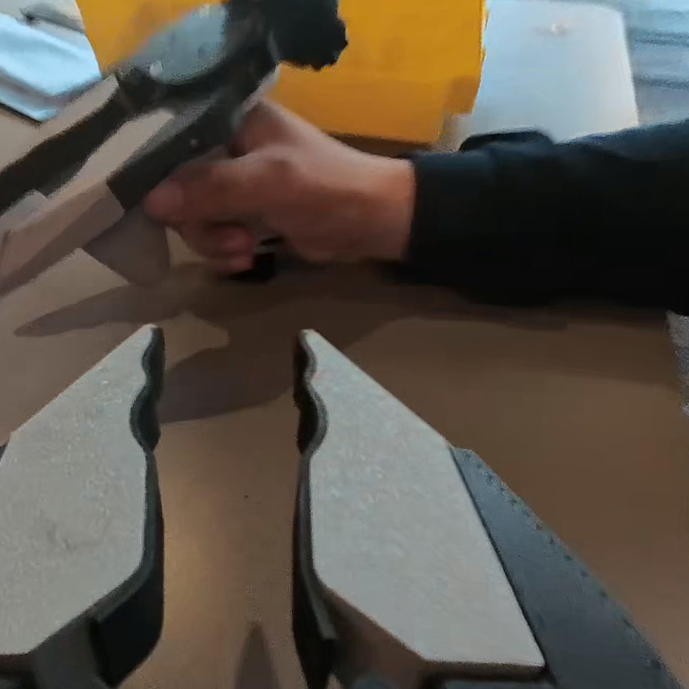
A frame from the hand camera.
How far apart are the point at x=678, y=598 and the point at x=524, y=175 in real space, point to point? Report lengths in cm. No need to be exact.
19

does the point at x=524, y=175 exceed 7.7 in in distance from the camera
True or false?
true

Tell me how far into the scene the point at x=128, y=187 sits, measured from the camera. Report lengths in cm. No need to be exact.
21

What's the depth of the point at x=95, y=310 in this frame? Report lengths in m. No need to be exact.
0.30

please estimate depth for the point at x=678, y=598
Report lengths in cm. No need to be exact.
23

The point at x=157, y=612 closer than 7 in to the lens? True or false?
true

